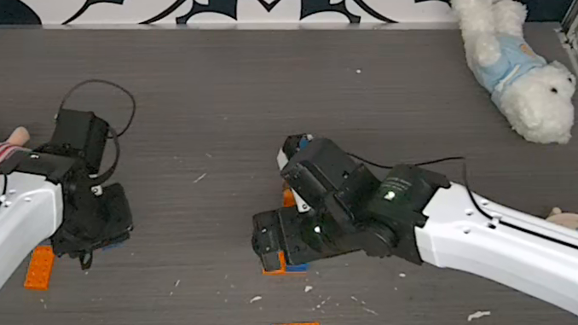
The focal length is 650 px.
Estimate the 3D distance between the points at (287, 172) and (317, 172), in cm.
3.4
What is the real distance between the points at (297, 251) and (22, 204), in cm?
31.2
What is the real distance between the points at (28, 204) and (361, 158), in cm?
39.2
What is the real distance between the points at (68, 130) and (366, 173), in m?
0.332
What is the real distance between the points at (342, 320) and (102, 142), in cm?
41.2
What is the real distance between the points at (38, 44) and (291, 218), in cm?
72.8
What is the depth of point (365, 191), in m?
0.642
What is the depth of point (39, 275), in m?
0.919
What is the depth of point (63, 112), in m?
0.737
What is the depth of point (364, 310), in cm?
89.6
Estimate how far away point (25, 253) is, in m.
0.578
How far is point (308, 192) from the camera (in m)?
0.654
